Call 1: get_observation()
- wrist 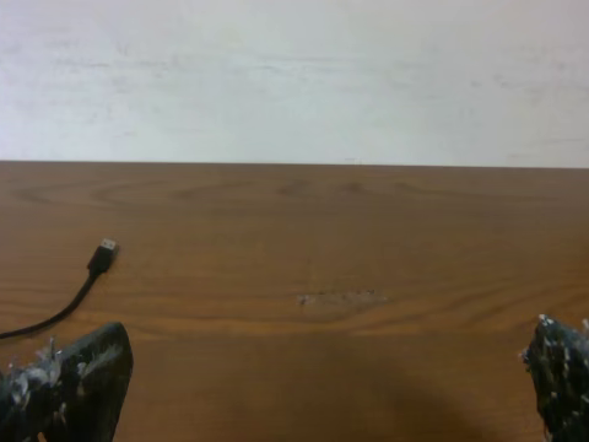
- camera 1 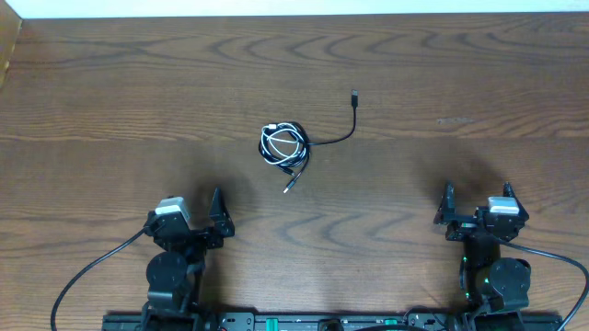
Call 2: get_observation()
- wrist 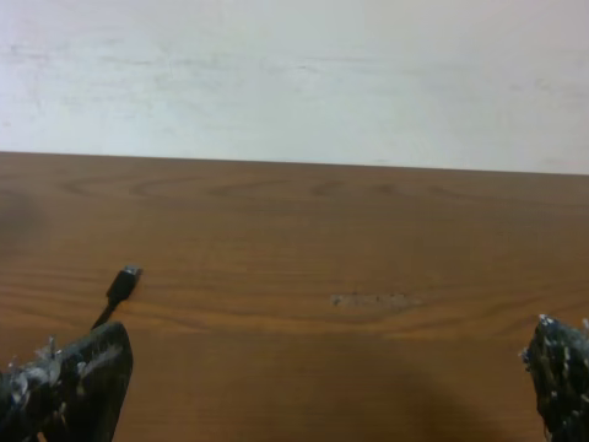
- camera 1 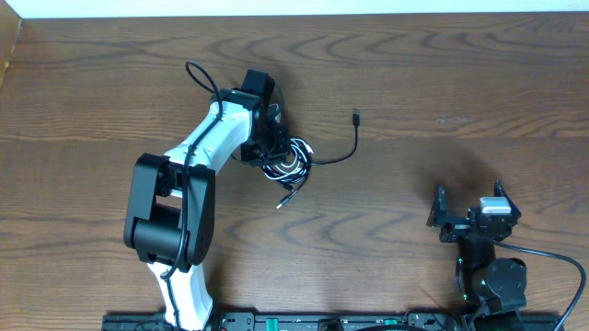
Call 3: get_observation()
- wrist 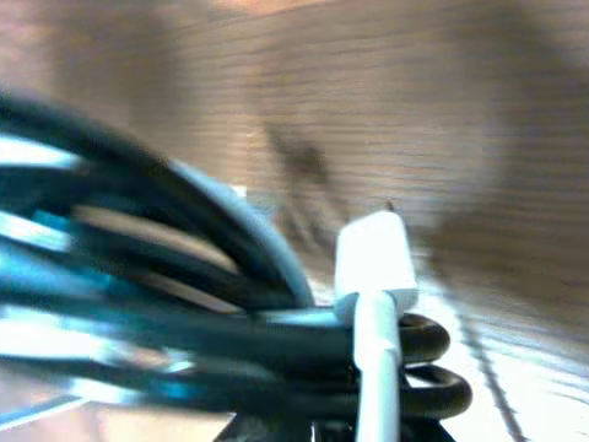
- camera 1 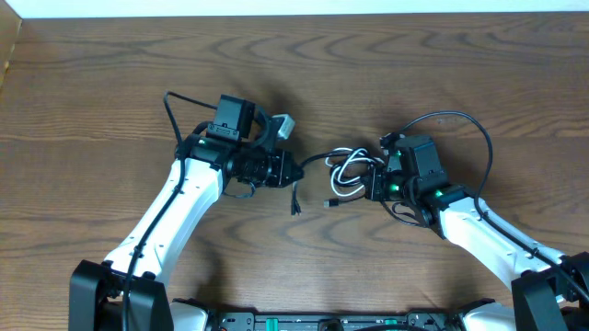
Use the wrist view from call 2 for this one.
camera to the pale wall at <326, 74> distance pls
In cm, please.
53.8 cm

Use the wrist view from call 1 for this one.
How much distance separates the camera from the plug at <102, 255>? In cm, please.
39.2 cm

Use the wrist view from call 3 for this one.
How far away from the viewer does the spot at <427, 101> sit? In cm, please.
13.1 cm

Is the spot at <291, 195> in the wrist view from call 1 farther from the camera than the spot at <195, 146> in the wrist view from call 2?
No

